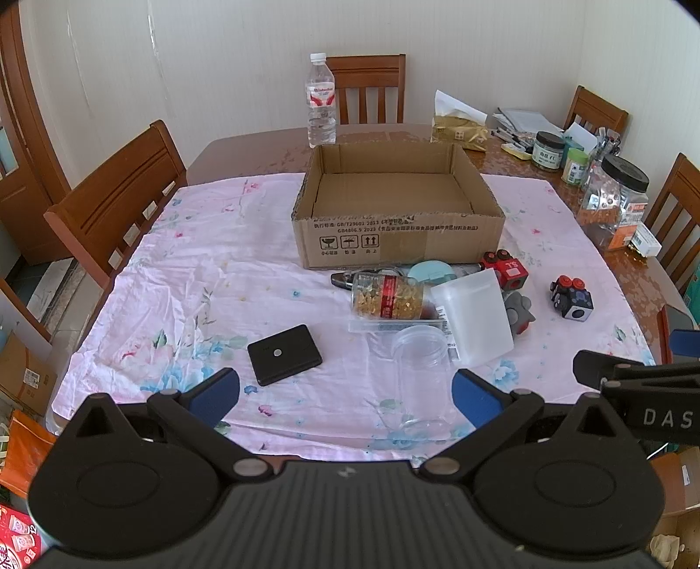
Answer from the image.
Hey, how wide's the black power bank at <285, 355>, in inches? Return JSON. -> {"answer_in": 2.7}
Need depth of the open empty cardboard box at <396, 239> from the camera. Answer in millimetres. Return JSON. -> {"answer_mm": 365}
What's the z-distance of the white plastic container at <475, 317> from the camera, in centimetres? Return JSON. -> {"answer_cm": 27.9}
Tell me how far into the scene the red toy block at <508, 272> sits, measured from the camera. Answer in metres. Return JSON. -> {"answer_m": 0.349}
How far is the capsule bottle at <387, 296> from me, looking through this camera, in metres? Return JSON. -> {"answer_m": 0.318}
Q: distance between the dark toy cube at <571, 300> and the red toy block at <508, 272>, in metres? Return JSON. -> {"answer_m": 0.088}
